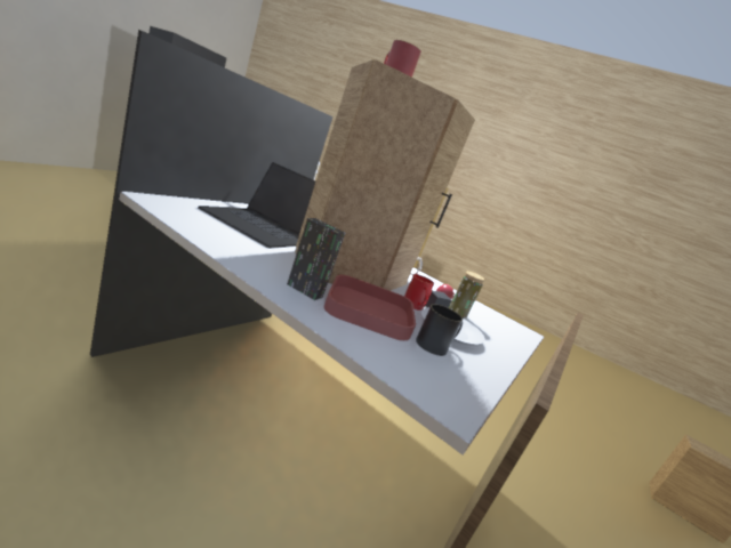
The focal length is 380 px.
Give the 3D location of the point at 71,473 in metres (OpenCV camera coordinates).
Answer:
(-0.790, 0.535, 1.020)

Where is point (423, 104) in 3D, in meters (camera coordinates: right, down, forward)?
(0.152, -0.447, 1.000)

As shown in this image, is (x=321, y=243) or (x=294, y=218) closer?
(x=321, y=243)

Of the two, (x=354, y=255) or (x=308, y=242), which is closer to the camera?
(x=308, y=242)

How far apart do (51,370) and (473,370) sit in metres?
1.397

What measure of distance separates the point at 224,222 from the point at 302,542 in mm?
1010

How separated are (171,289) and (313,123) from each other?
37.96 inches

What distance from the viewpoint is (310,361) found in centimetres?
190.5

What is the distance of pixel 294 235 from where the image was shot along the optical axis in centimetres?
142.6

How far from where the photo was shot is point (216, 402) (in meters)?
1.434

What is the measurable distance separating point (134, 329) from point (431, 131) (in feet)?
4.408

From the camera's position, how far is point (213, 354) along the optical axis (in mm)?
1688

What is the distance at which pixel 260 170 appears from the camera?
165.0 centimetres

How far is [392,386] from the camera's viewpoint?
0.737 metres

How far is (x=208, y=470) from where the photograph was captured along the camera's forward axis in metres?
1.165

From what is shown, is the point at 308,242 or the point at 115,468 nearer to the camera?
the point at 308,242

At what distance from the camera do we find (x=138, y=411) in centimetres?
127.5

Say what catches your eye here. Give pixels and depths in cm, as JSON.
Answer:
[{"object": "laptop", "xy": [271, 209], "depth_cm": 152.4}, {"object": "tray", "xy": [371, 304], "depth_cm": 108.7}, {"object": "jar", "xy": [466, 293], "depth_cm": 122.9}, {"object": "box", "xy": [315, 258], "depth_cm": 96.1}]
